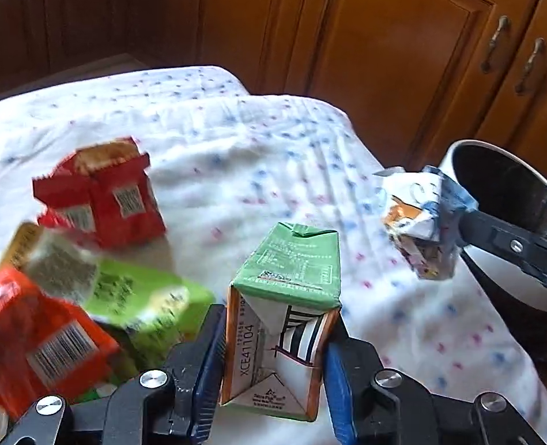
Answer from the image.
How much distance separates the camera from pixel (x=200, y=242)?
8.4 inches from the camera.
How much distance separates the camera from pixel (x=419, y=331)?
7.8 inches from the camera.
How much distance separates the camera from pixel (x=17, y=373)?
3.6 inches from the camera.
